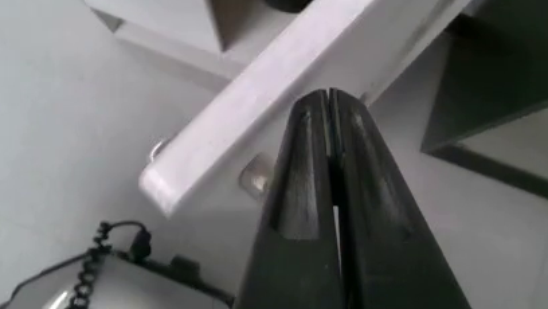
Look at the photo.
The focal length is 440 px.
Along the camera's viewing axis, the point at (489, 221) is 95.1 cm out.
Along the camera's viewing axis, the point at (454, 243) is 95.5 cm out.
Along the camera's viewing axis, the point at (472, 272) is 95.1 cm out.
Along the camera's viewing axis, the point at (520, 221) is 94.6 cm out.
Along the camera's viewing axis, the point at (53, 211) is 96.3 cm out.
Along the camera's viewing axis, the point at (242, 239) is 93.6 cm out.
